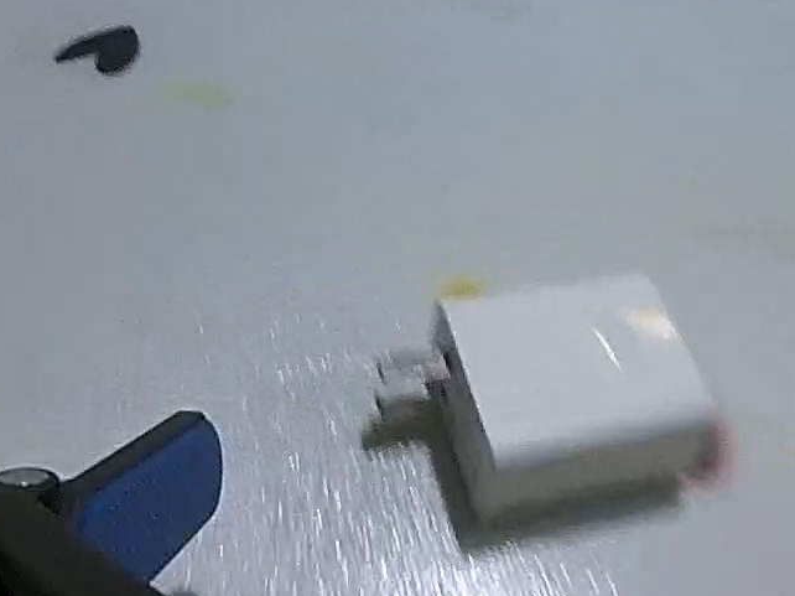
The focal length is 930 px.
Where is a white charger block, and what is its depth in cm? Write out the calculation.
Position in the image: (571, 389)
Opposite edges: (552, 287), (597, 494)
Size in the image = √((597 − 552)² + (494 − 287)²) = 212 px
Real size ≈ 4.9 cm
Distance = focal length × real size / size in the image = 930 × 4.9 / 212 = 21.5 cm
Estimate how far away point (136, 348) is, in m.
0.22
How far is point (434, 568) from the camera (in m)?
0.19
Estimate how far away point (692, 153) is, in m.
0.31
